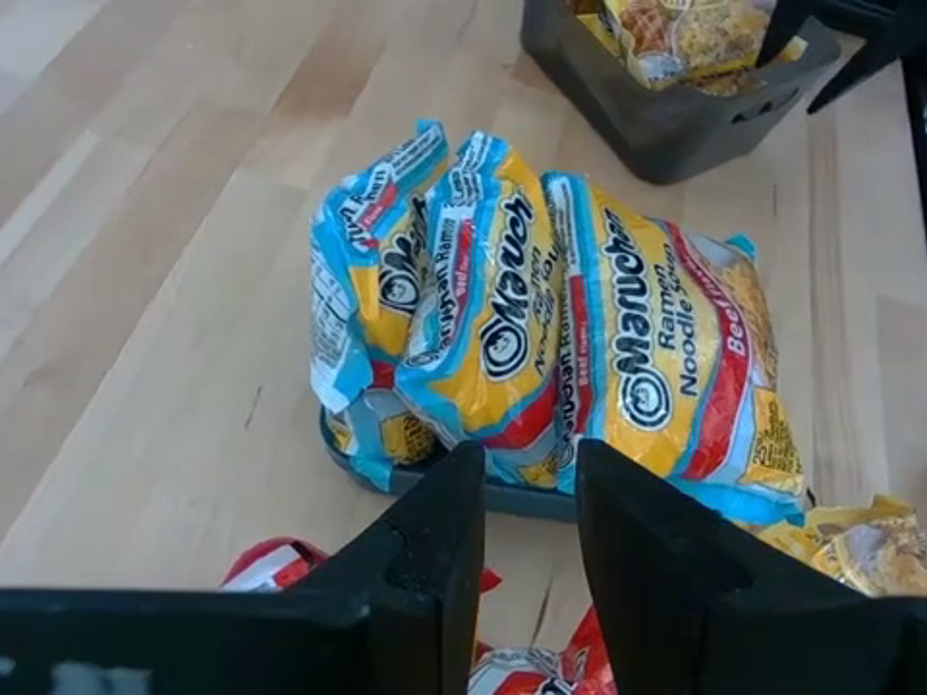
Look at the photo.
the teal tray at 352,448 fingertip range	14.7 cm
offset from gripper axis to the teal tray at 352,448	left: 5.6 cm and down: 6.3 cm
